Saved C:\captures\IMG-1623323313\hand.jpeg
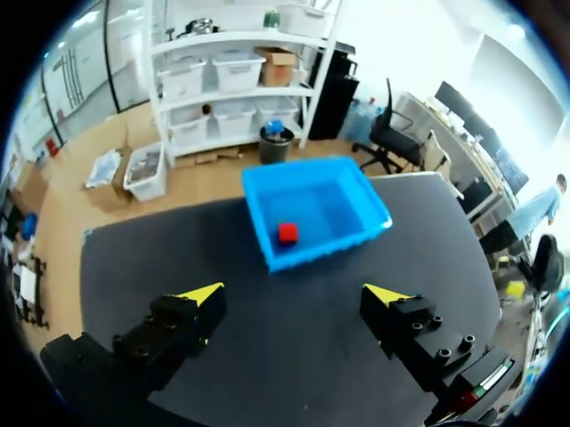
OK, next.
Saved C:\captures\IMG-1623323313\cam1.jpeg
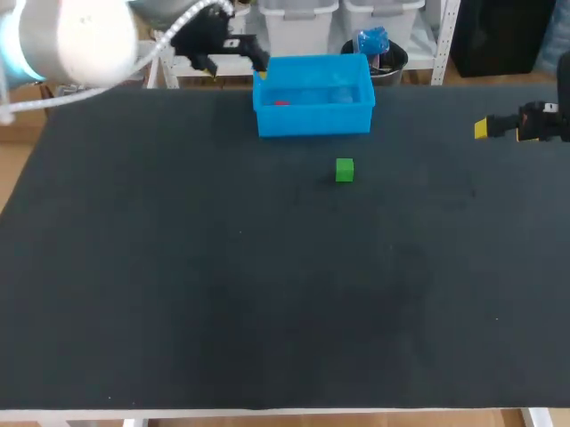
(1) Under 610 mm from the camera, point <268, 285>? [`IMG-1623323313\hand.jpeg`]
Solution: yep
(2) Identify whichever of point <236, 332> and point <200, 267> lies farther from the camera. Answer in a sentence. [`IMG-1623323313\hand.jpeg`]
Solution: Point <200, 267> is the farther one.
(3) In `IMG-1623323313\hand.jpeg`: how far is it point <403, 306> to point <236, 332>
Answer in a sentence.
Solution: That's roughly 254 mm.
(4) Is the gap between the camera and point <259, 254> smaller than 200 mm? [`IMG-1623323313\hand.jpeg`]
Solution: nope
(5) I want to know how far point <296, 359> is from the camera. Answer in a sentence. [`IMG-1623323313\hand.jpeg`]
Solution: I'd estimate 225 mm.
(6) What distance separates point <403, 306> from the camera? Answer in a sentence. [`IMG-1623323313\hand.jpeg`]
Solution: I'd say 61 mm.
